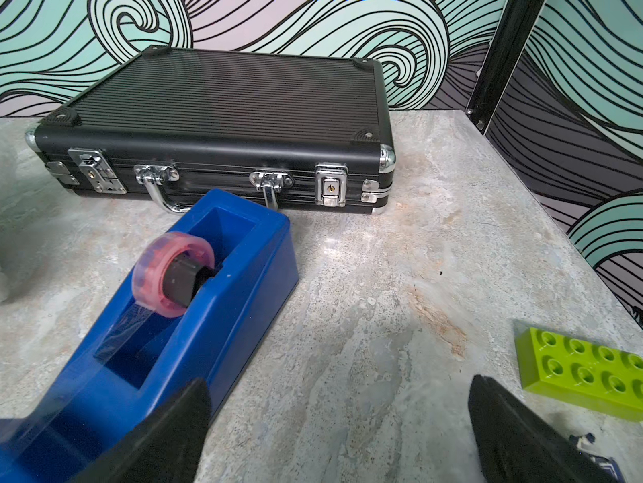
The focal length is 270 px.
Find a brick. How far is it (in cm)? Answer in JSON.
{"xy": [588, 372], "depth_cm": 16.3}
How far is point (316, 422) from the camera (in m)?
0.159
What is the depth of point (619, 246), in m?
0.282
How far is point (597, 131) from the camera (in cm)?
29.2
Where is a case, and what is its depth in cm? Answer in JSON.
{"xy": [225, 95], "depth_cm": 27.1}
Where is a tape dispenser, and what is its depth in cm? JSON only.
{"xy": [209, 313], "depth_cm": 12.8}
